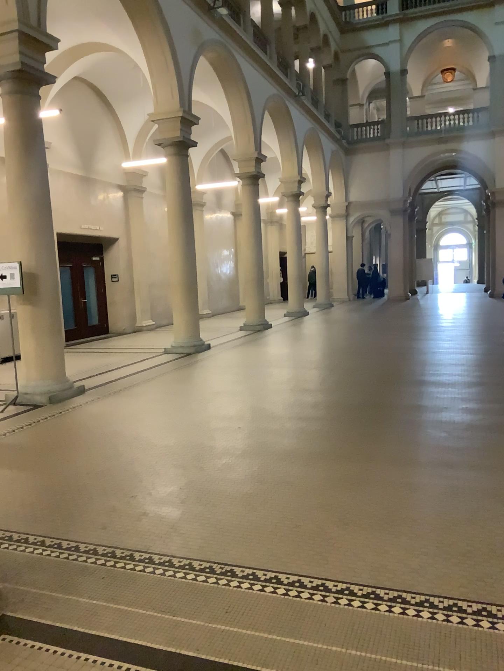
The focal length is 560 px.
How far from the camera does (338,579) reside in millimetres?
2791

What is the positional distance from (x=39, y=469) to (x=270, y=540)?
2.25 meters

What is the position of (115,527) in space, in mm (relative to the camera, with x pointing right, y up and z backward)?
(-843, -1239, -3471)

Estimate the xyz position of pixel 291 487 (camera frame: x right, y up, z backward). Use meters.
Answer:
(0.29, -1.14, -3.99)

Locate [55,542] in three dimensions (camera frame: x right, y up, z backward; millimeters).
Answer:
(-1161, -1274, -3307)

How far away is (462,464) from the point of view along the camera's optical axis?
4223 millimetres

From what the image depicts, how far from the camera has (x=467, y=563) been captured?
2.89 metres

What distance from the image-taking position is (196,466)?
4.47 m

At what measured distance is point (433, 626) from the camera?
2410mm

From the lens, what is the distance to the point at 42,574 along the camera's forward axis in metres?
2.97

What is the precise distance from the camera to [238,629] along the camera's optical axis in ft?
7.99

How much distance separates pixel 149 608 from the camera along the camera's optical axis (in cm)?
262

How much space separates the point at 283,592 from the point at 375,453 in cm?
209

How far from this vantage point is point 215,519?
354 cm
